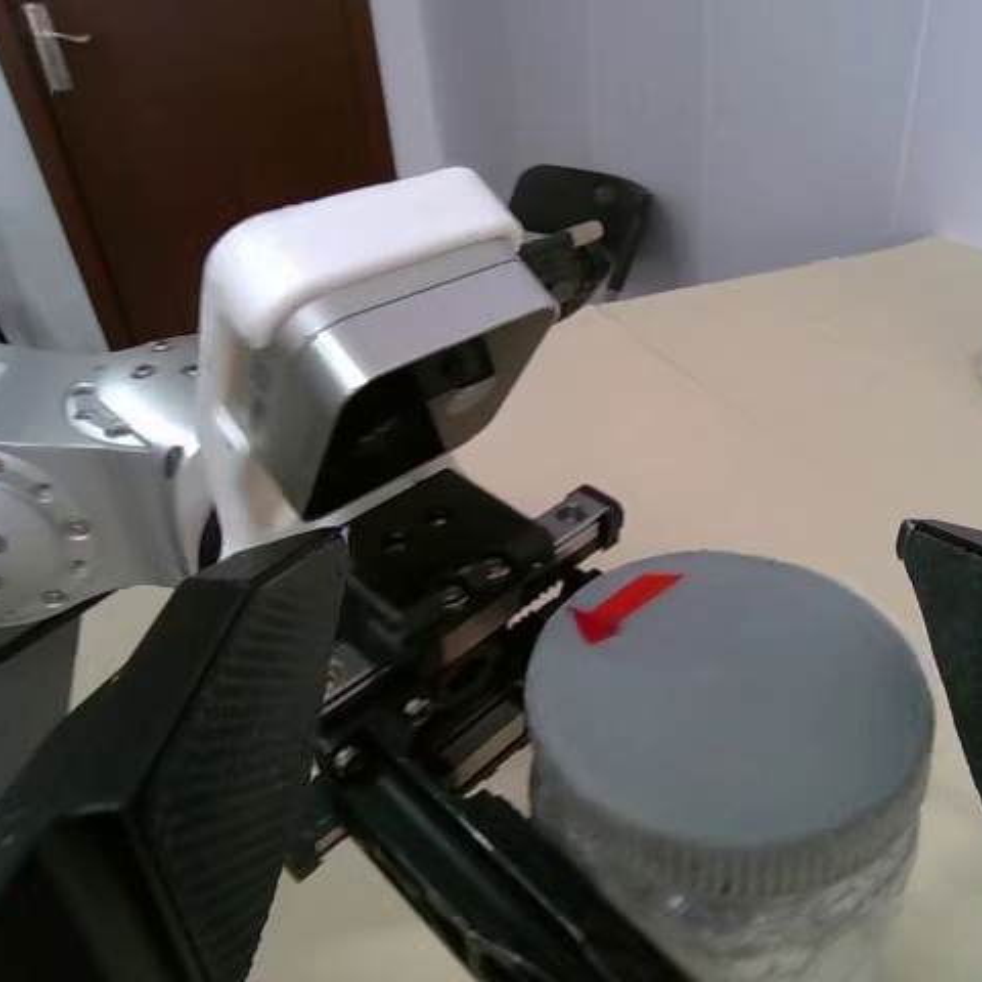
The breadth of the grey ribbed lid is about 0.049 metres.
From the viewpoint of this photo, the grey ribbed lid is 0.094 metres away.
